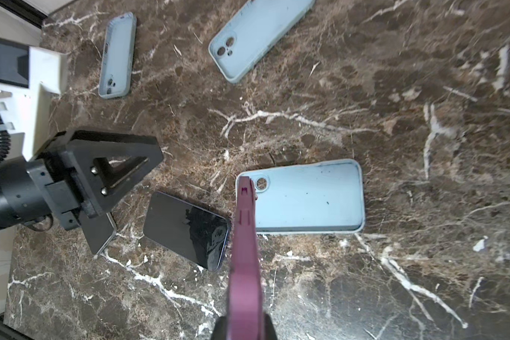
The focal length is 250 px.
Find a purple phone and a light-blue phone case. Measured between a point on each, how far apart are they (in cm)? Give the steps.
Purple phone: pixel (246, 314), depth ≈ 6.3 cm
Light-blue phone case: pixel (310, 198), depth ≈ 29.0 cm
Gap in the image plane ≈ 7.7 cm
Depth gap = 29.0 − 6.3 = 22.7 cm
Straight-line distance = √(gap in the image plane² + depth gap²) = √(7.7² + 22.7²) = 24.0 cm
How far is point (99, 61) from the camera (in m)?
0.51
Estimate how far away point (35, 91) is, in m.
0.20
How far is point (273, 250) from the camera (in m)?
0.30
